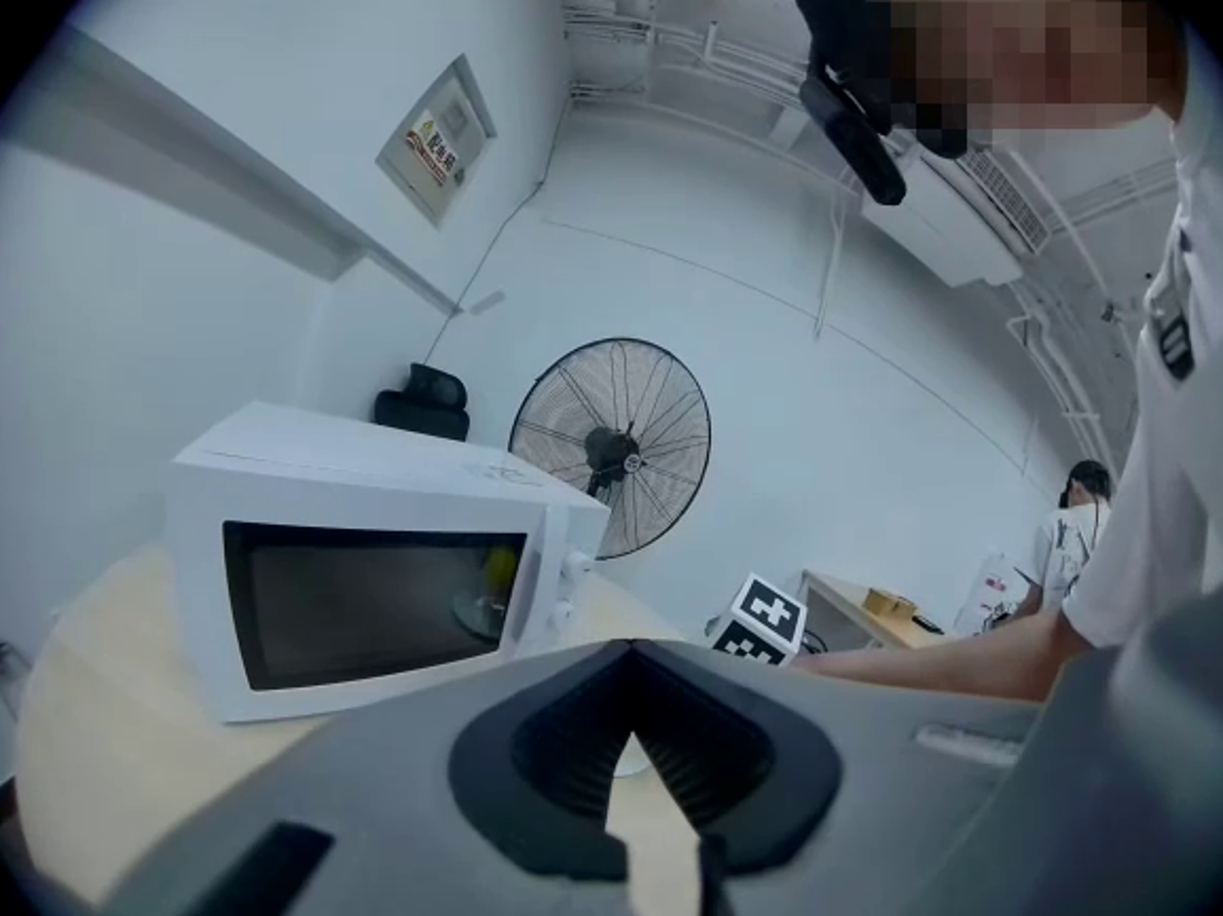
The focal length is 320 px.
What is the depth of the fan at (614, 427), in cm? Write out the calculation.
Real size: about 66.6 cm
Opposite edges: (559, 360), (682, 510)
Size in the image = sqrt((682 - 559)^2 + (510 - 360)^2) = 194 px
Depth = focal length * real size / size in the image = 320 * 66.6 / 194 = 109.9 cm
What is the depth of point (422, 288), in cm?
110.2
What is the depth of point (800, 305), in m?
1.520
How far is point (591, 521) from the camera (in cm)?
40.4
